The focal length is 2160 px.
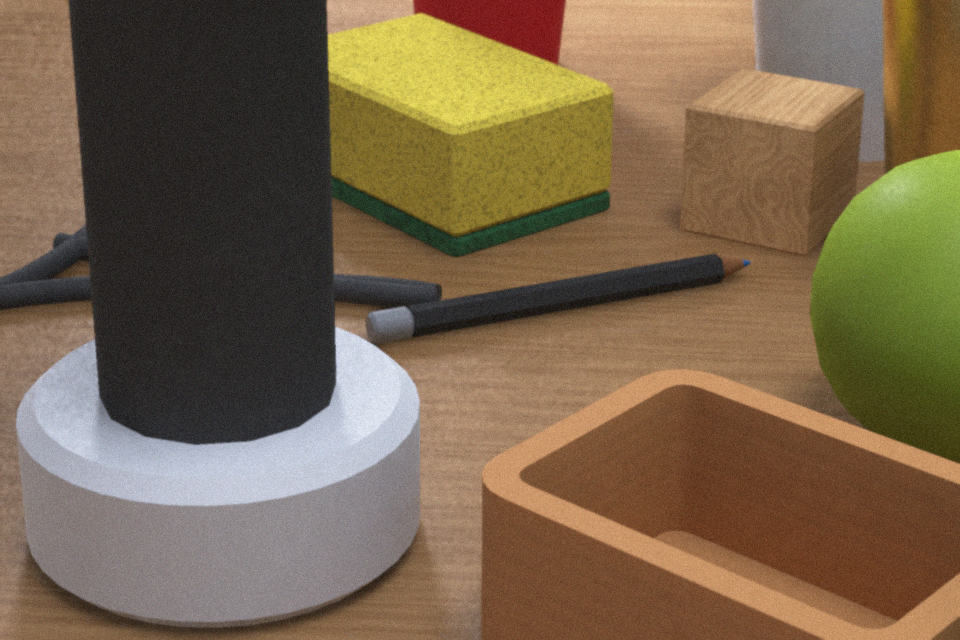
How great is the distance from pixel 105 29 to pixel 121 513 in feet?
0.314

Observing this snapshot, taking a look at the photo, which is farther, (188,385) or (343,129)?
(343,129)

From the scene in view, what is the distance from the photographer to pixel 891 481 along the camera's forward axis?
0.430m

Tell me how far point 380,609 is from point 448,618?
0.015 m

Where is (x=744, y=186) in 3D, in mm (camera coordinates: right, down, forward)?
(75, -38, 617)

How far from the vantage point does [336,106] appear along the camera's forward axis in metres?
0.640

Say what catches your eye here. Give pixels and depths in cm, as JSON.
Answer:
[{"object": "sponge", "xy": [463, 135], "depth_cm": 60.0}, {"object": "cube", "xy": [770, 160], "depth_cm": 61.0}]

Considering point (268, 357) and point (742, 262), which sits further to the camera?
point (742, 262)

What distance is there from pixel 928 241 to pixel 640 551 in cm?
11.7

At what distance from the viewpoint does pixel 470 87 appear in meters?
0.629

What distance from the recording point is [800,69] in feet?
2.217

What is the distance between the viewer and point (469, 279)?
602 millimetres

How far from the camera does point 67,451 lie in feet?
1.436

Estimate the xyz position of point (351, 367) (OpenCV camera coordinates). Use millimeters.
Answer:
(-28, 10, 472)

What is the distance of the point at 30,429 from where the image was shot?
449mm

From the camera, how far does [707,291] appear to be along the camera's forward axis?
595 millimetres

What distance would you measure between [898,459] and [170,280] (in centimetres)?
14.8

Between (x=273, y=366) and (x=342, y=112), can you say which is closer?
(x=273, y=366)
